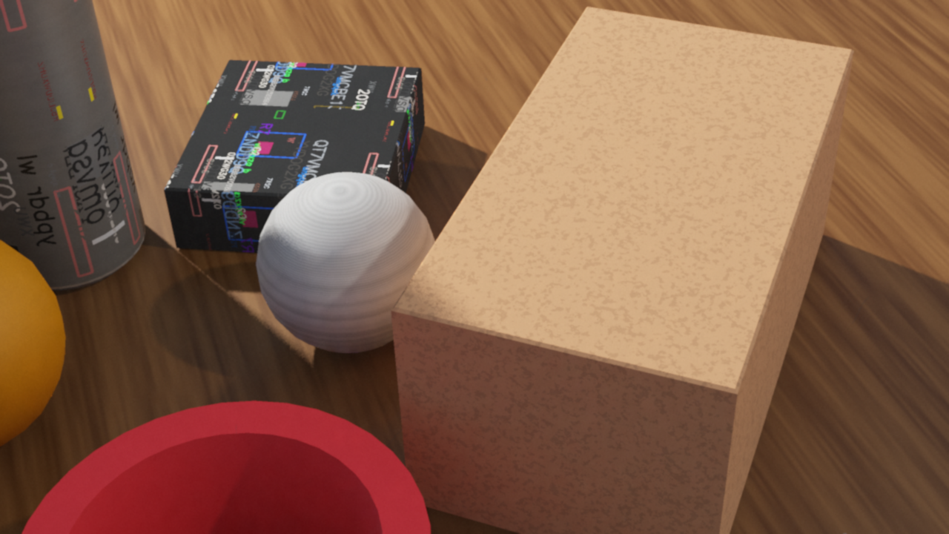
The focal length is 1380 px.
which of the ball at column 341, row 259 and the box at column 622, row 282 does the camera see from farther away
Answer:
The ball
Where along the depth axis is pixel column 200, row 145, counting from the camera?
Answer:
48.9 centimetres
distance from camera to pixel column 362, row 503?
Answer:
34.4 centimetres
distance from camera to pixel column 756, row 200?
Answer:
37.5 centimetres
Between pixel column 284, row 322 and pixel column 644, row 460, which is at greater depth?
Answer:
Pixel column 284, row 322
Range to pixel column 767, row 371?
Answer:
38.6 centimetres
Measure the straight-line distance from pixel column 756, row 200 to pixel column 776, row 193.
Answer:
0.7 centimetres
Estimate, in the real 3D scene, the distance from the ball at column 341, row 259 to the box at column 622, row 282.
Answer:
9.4 centimetres
